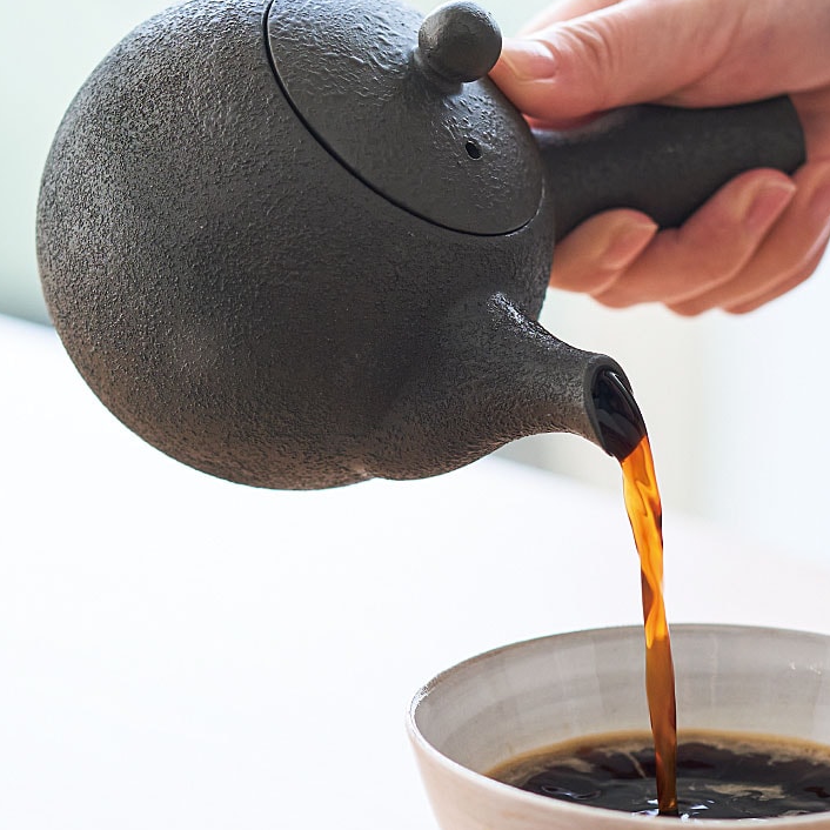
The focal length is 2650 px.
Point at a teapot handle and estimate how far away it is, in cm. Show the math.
Position in the image: (663, 156)
Opposite edges: (548, 179), (800, 132)
Apparent size = sqrt((800 - 548)^2 + (179 - 132)^2) = 256 px
True size ≈ 6.3 cm
Distance = focal length * true size / apparent size = 2650 * 6.3 / 256 = 65.2 cm
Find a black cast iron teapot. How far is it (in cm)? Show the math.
Position in the image: (342, 235)
Opposite edges: (38, 241), (800, 162)
Apparent size = sqrt((800 - 38)^2 + (241 - 162)^2) = 766 px
True size ≈ 15.9 cm
Distance = focal length * true size / apparent size = 2650 * 15.9 / 766 = 55.0 cm
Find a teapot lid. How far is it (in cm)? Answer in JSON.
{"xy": [407, 101], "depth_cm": 54.8}
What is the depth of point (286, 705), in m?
0.679
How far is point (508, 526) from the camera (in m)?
0.867
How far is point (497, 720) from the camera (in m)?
0.544
